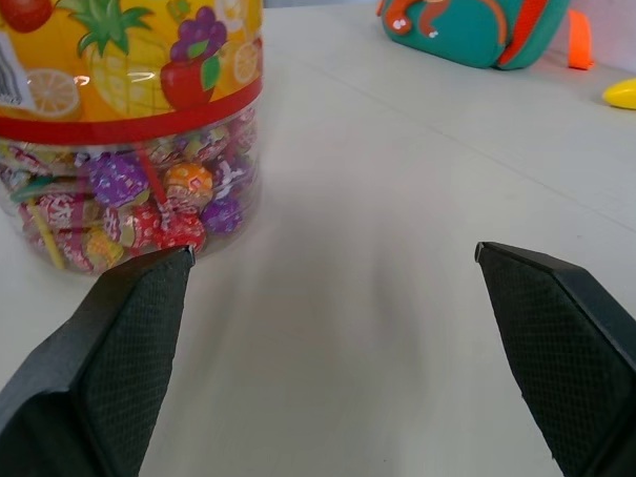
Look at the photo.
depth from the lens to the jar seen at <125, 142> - 0.156 m
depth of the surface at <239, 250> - 0.235 m
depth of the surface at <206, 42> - 0.153 m
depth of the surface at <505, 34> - 0.481 m
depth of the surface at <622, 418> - 0.058 m
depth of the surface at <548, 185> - 0.298 m
